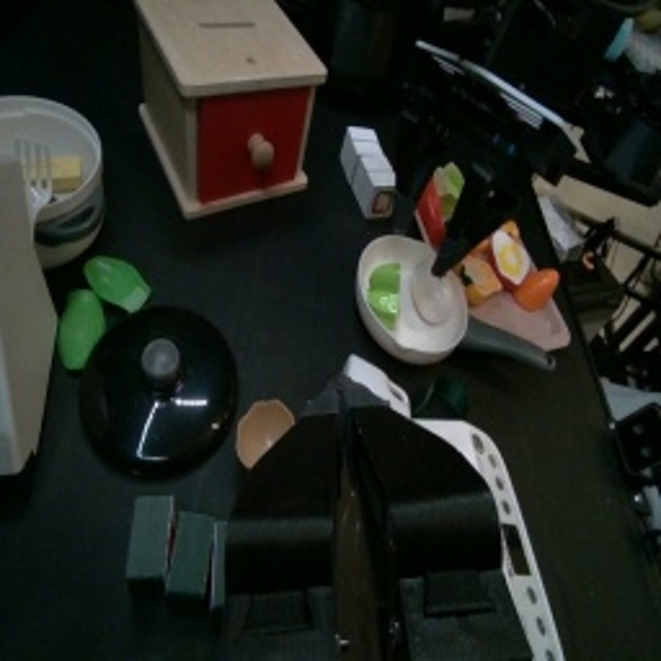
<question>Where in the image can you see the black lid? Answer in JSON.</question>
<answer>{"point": [156, 388]}</answer>
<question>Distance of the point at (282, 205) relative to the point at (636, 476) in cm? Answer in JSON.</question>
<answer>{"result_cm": 40.2}</answer>
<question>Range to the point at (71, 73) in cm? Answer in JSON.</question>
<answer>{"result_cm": 44.6}</answer>
